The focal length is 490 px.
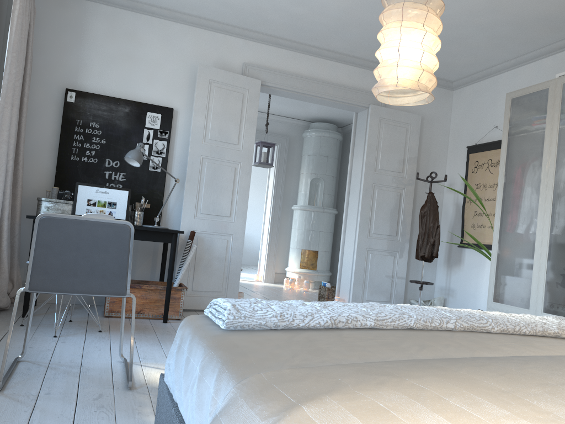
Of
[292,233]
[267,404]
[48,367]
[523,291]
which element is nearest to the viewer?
[267,404]

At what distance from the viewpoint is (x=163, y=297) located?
411 centimetres

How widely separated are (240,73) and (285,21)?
0.69 metres

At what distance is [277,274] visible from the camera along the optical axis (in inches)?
327

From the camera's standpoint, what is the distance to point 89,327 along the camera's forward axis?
3555 millimetres

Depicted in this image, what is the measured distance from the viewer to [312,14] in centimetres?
440

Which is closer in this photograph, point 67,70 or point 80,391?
point 80,391

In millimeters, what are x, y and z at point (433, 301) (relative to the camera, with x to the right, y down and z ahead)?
(1715, 914, 5540)

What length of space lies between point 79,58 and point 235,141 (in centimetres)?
158

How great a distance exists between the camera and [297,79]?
5125 mm

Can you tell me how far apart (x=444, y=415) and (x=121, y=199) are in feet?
12.8

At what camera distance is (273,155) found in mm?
6515

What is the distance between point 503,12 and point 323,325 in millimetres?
3751

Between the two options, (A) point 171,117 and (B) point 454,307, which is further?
(B) point 454,307

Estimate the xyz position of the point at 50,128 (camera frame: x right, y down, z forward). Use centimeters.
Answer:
(-206, -82, 435)

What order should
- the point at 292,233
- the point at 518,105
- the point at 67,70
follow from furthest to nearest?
the point at 292,233 → the point at 518,105 → the point at 67,70

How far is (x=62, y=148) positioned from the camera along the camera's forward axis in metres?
4.34

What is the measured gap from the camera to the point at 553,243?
575 cm

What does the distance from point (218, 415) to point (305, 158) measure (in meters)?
7.41

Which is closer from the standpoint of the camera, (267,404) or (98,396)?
(267,404)

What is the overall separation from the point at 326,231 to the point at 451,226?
103 inches

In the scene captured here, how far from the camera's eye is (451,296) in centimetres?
551

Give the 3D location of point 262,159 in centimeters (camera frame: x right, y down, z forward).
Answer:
(-26, -81, 646)
